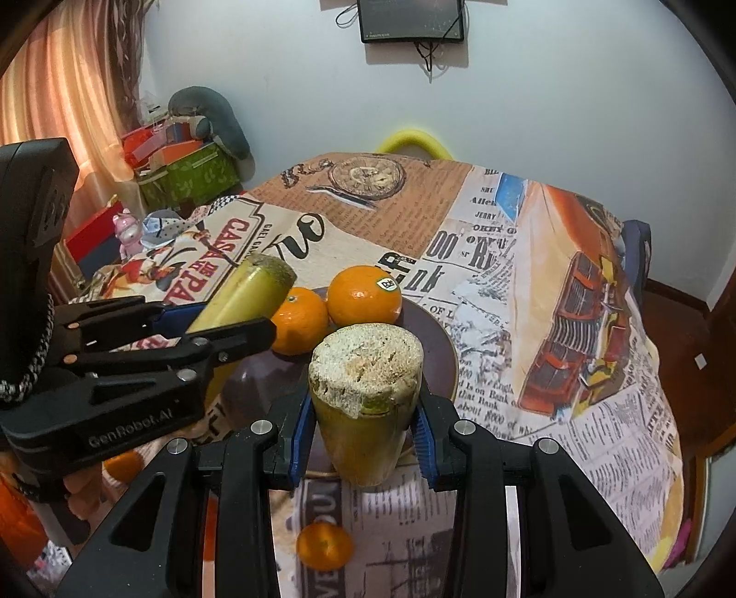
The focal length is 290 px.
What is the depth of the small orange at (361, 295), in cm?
25.0
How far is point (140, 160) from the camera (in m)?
1.001
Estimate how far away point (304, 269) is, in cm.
33.5
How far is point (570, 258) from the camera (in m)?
0.278
